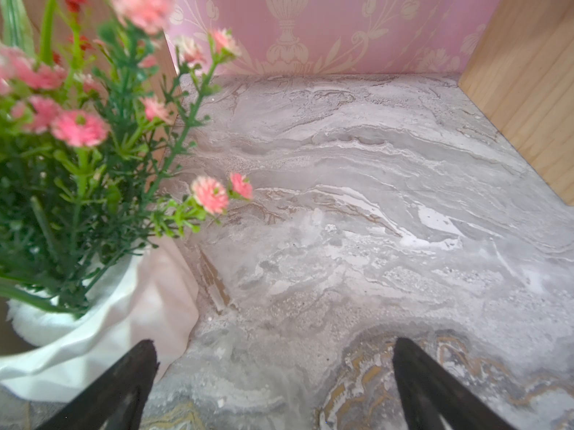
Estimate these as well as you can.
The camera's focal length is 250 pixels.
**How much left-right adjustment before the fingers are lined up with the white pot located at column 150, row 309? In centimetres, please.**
left by 5.6 cm

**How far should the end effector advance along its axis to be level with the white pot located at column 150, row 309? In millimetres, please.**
19 mm

